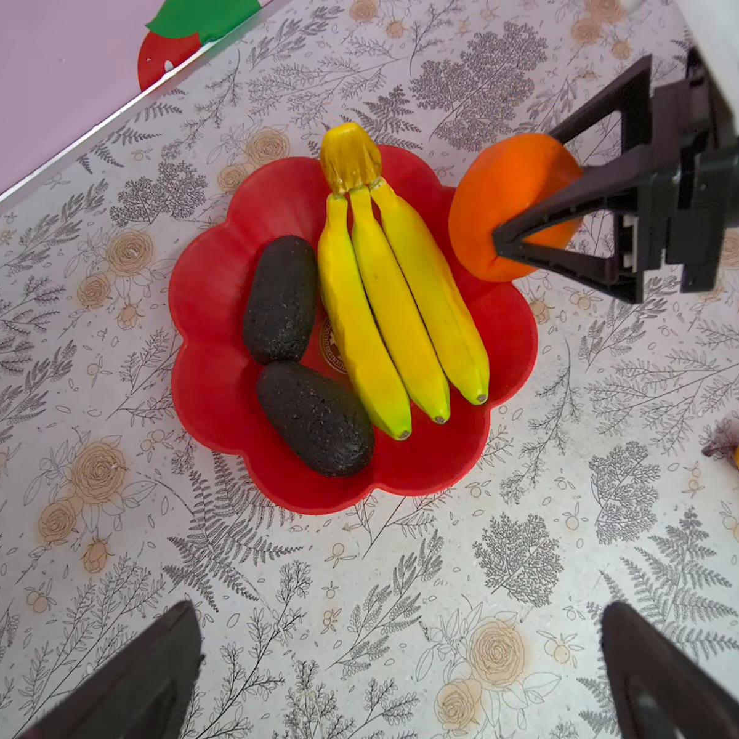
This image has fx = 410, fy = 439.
### Which way, and how far, should the hand shift sideways to be centered on the bananas, in centimetres?
0.8 cm left

### How far to go forward till I'm level with the bananas, in centimetres?
22.0 cm

### How far off is the bowl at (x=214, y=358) from the hand's fingertips, in centimetres?
25.2 cm

